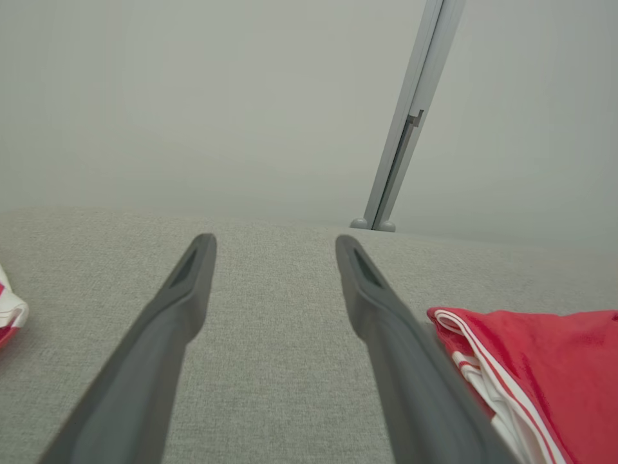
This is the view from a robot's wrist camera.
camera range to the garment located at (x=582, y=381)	23cm
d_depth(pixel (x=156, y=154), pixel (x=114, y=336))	43cm
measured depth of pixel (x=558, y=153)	73cm
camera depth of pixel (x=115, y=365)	6cm
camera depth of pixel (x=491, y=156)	72cm
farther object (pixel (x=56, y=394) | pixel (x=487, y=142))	pixel (x=487, y=142)
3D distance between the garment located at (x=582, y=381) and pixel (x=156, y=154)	73cm
